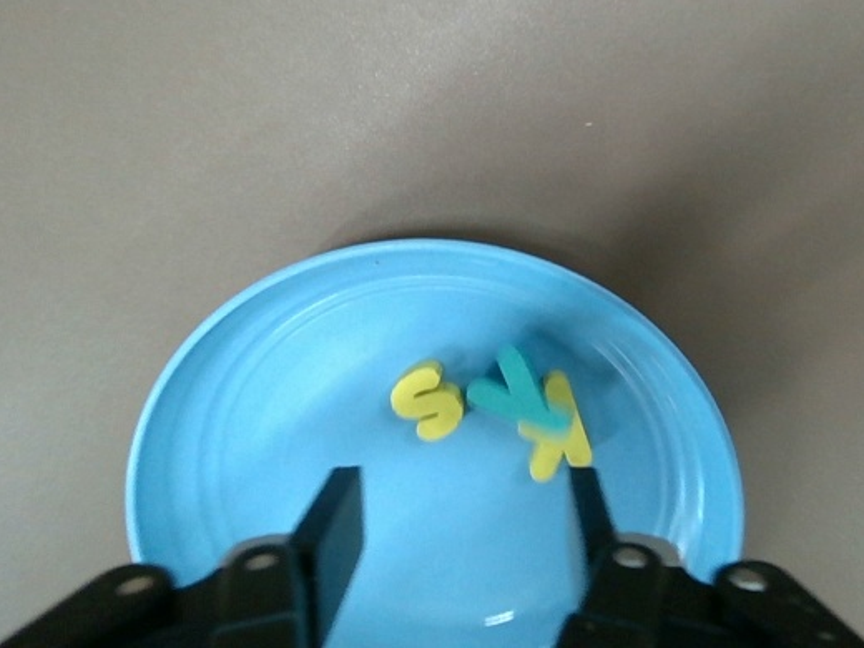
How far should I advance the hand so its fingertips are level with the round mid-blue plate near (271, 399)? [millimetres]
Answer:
52 mm
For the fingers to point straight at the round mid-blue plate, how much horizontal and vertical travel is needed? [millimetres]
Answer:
Left 68 mm; up 10 mm
